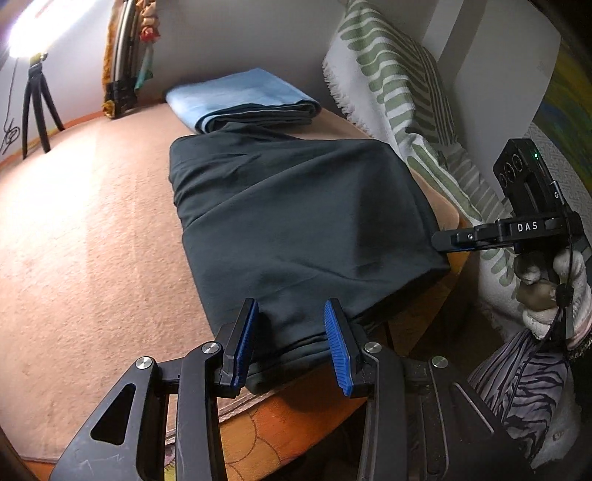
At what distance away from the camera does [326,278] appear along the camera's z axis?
0.133 metres

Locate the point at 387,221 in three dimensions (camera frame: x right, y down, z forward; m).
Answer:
(0.076, -0.020, 0.171)

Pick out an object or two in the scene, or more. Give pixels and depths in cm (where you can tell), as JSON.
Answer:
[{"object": "tan blanket", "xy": [93, 241]}, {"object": "green-striped white throw", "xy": [400, 93], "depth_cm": 43.8}, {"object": "tripod", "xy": [35, 100]}, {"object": "folded blue cloth", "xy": [241, 96], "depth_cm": 36.2}]

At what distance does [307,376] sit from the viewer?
0.447 ft

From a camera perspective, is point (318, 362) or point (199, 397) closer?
point (199, 397)

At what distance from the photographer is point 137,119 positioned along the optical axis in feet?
0.954

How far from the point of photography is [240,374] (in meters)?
0.067

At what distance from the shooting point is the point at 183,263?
0.529ft

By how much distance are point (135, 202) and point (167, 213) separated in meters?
0.041

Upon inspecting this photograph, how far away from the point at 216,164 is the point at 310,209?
0.098 m

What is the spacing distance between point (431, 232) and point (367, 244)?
8.3cm

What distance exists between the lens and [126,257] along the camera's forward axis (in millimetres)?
147

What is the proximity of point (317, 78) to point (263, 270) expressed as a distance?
730mm

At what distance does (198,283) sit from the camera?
0.131 metres

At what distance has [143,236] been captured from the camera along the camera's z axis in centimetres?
16.4

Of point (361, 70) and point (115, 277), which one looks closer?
point (115, 277)

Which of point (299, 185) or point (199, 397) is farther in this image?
point (299, 185)

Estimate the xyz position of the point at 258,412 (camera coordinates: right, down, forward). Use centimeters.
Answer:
(-2.1, 10.2, 11.2)
